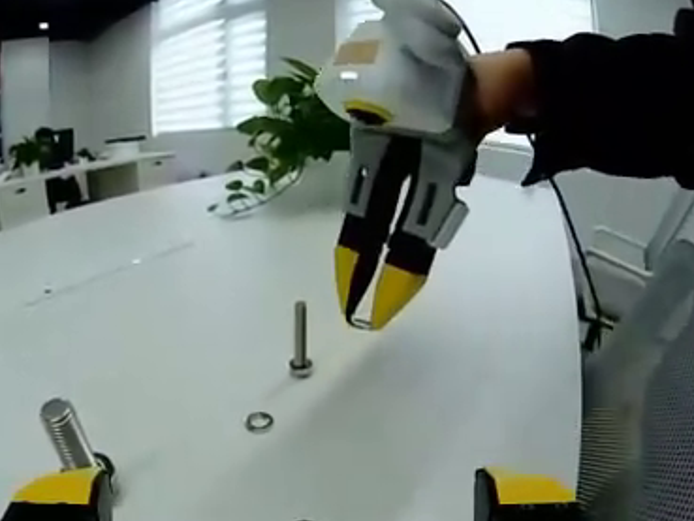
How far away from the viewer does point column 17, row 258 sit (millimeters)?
about 541 mm
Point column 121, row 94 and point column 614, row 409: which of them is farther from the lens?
point column 121, row 94
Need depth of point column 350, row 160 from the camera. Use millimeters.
about 262 mm
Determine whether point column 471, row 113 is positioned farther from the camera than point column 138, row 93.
no
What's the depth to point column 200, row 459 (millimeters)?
about 207 mm
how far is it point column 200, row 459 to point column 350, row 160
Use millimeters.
about 215 mm
